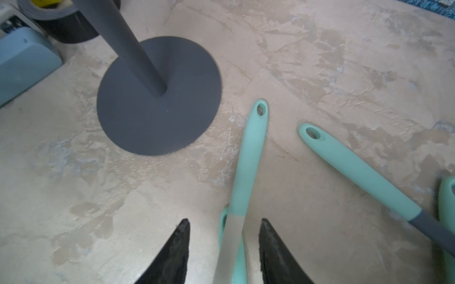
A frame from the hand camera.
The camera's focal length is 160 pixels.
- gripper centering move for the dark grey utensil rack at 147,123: Left 8.4 cm and up 2.7 cm.
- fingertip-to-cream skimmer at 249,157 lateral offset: Right 2.2 cm.
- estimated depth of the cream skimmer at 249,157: 15.1 cm.
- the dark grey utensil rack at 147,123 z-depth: 17.1 cm.
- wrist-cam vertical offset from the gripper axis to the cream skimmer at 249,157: Up 0.7 cm.
